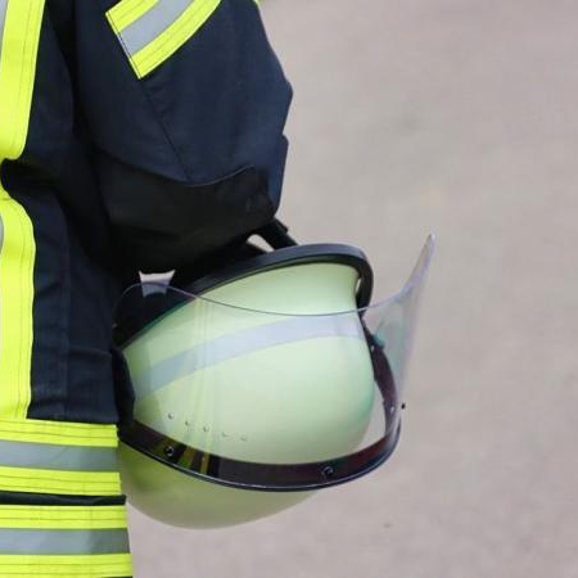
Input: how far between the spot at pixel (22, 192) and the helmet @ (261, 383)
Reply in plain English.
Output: About 0.3 metres, straight-line.
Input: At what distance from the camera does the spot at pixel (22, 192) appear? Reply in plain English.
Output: About 1.2 metres from the camera.
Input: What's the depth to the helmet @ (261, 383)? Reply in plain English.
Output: The camera is 1.3 metres from the helmet @ (261, 383).
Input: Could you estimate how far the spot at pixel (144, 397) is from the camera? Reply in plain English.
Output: About 1.3 metres from the camera.
